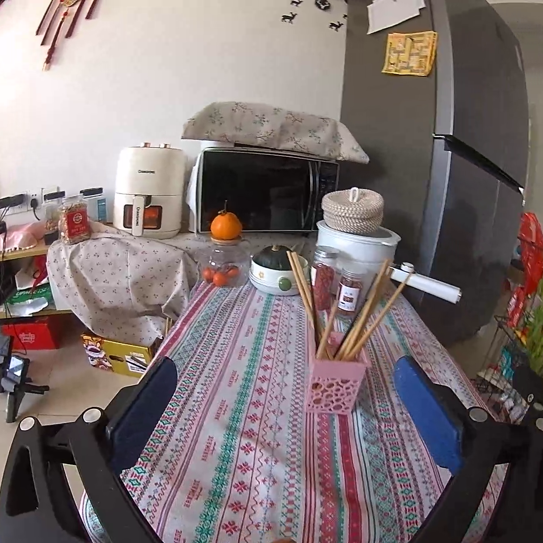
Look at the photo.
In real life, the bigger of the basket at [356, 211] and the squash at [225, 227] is the basket.
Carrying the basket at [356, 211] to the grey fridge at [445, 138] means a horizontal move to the right in the frame.
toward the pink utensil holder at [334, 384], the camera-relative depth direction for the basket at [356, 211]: closer
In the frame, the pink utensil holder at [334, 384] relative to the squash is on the right.
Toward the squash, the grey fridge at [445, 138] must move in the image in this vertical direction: down.
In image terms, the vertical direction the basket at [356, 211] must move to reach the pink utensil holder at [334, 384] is down.
